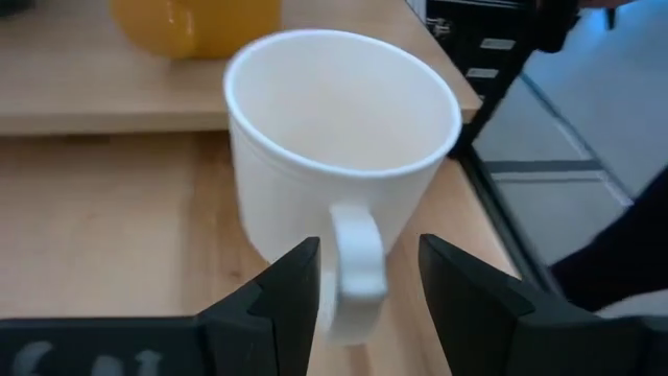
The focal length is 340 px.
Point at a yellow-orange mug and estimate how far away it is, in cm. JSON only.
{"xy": [193, 16], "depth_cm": 16.9}
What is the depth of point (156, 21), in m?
0.147
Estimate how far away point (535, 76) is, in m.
2.187
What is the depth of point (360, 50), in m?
0.141
